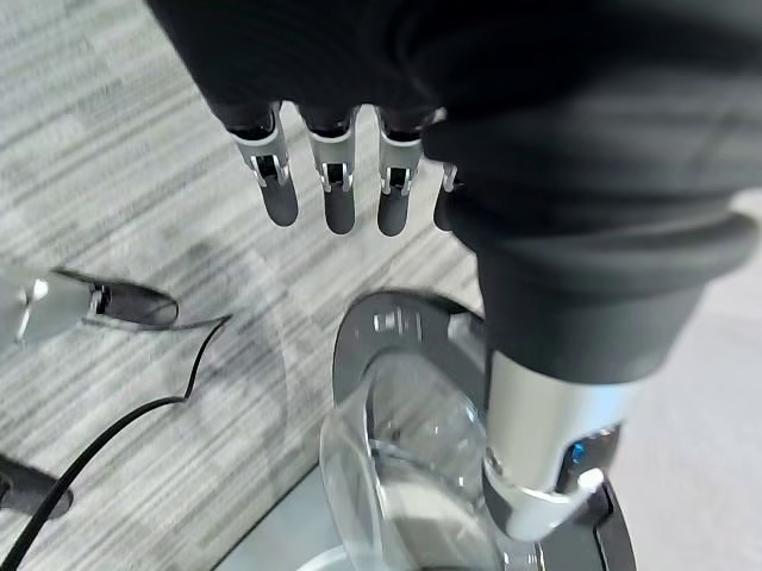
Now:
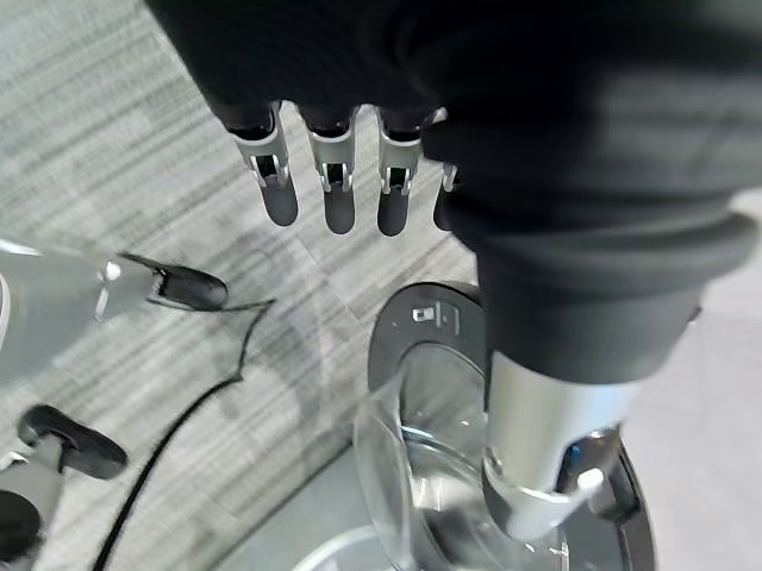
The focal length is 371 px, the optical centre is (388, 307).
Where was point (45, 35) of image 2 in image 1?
out of view
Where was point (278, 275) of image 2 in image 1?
[233, 287]
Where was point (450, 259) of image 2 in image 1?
[412, 266]
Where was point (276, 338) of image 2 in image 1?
[234, 354]
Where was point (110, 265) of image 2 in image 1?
[38, 283]
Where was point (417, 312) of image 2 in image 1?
[378, 320]
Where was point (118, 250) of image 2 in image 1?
[51, 266]
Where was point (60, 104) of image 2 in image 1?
out of view
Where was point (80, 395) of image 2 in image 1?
[14, 429]
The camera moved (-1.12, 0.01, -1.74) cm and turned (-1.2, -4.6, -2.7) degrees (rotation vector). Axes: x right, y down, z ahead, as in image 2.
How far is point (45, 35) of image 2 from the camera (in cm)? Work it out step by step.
In image 1: out of view, so can't triangulate
Depth by eye ~ 48.9 cm
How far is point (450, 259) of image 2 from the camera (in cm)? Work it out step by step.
In image 1: (412, 266)
Lens distortion: small
Corrected for the turn = (412, 266) rotated by (1.2, 4.6, 2.7) degrees = (444, 260)
Disparity in x = 444 - 450 = -6 px, too small to triangulate
Depth by eye ~ 83.7 cm
